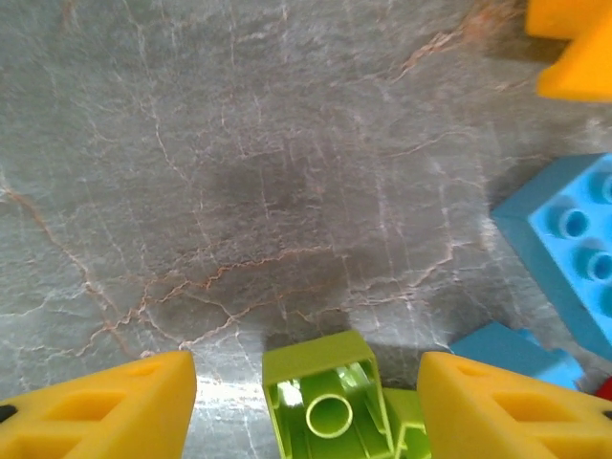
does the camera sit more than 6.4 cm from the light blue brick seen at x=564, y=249 yes
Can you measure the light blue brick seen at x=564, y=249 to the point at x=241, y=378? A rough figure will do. 11 cm
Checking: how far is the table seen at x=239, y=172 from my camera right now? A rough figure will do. 12 cm
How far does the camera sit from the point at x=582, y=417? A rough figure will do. 6 cm
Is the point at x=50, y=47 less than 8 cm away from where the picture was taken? no
